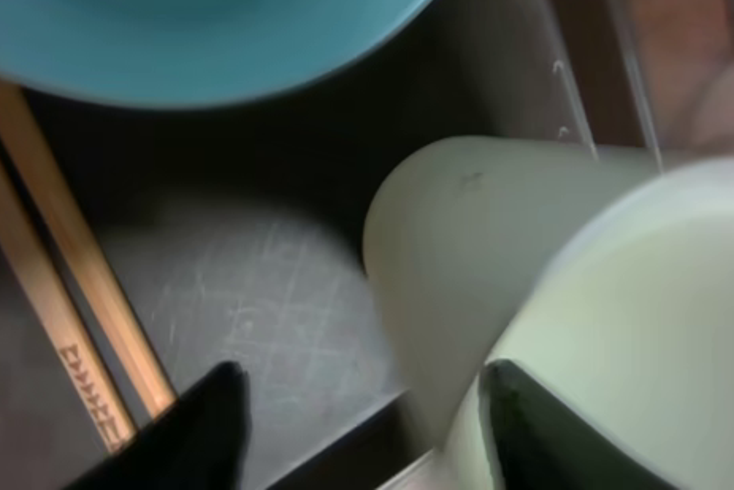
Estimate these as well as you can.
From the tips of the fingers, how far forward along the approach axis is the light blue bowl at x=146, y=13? 5.1cm
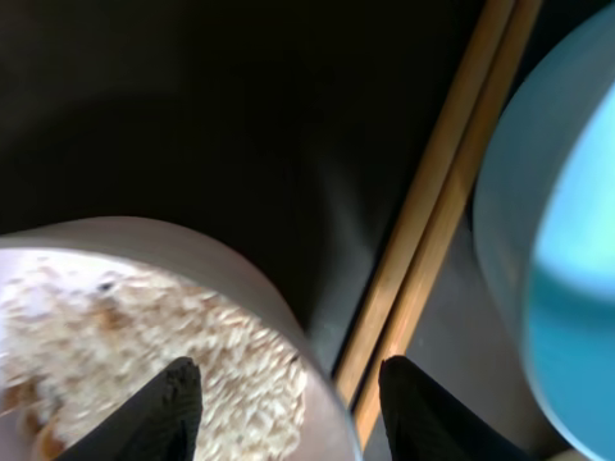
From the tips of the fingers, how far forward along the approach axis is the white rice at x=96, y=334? 2.4cm
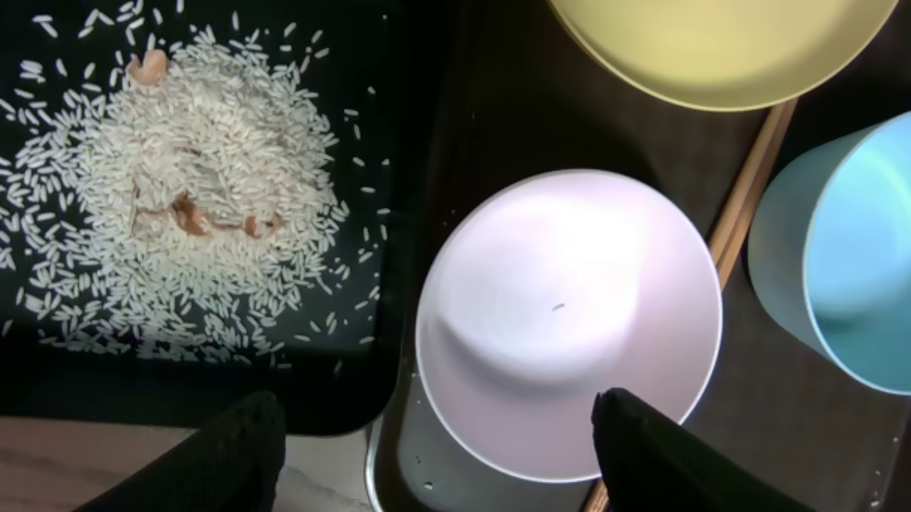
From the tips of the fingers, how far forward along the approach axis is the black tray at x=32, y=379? 7.3cm
